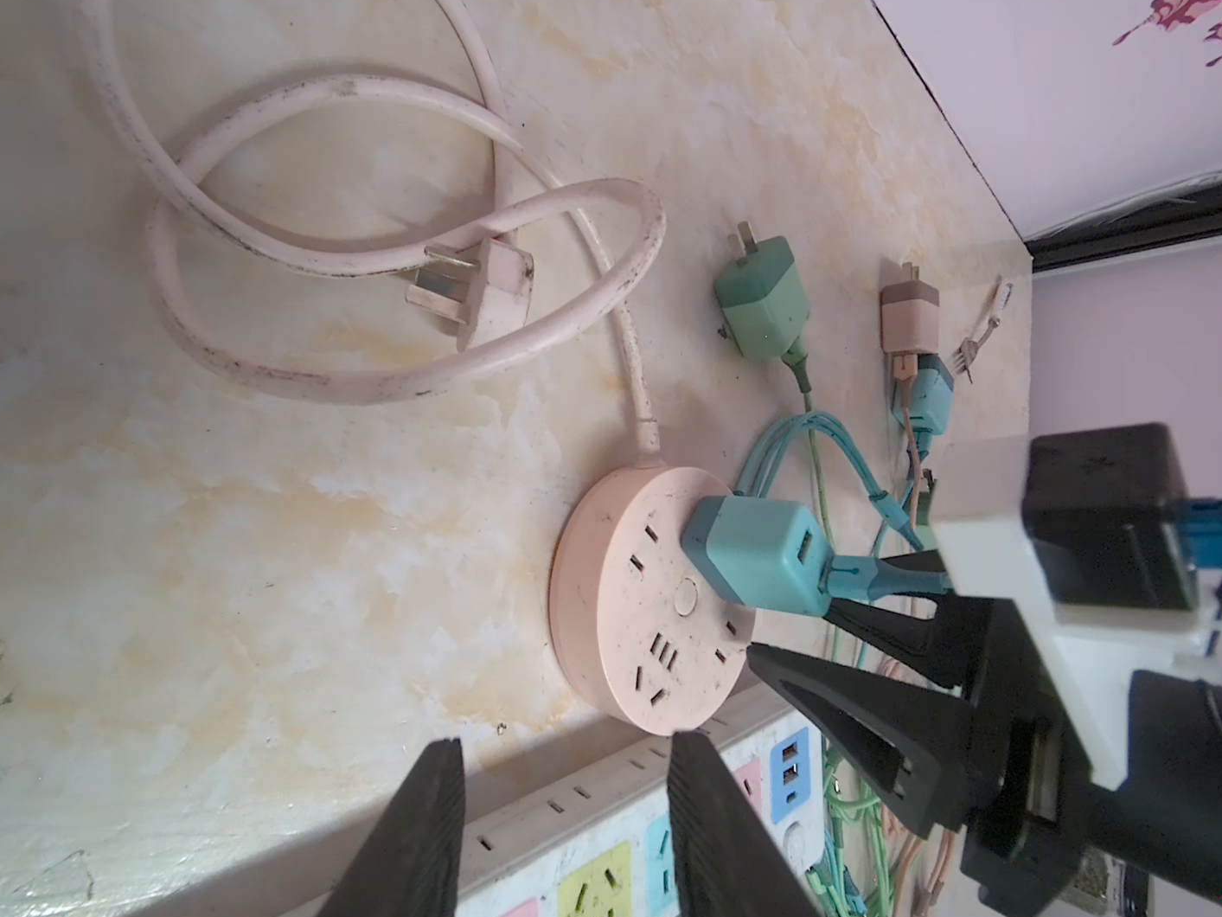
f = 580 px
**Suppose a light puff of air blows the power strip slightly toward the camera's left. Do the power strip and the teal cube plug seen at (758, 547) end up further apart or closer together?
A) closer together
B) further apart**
B) further apart

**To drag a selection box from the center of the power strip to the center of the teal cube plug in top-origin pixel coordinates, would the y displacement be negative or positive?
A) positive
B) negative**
B) negative

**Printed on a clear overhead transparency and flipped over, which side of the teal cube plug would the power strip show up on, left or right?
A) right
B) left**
A) right

